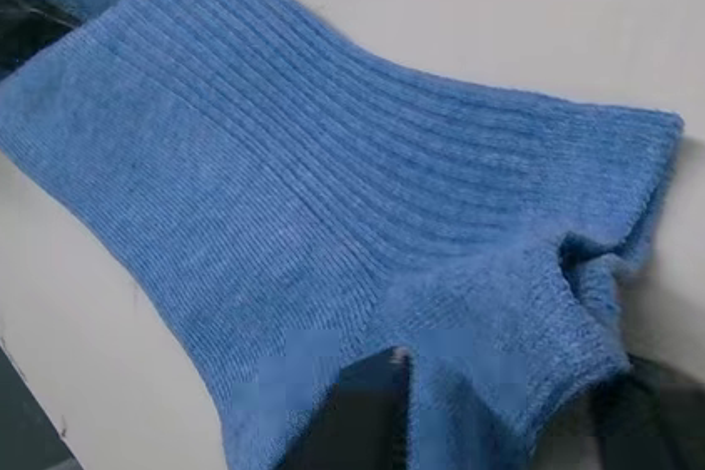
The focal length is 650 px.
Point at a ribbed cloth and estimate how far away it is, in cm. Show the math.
Location: (318, 203)
Edge pixels: (226, 453), (366, 52)
Span in pixels = sqrt((366 - 226)^2 + (453 - 52)^2) = 425 px
True span ≈ 9.0 cm
Distance from the camera = focal length * true span / span in pixels = 650 * 9.0 / 425 = 13.8 cm
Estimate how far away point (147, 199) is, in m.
0.16
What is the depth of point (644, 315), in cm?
10.0
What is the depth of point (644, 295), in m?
0.10
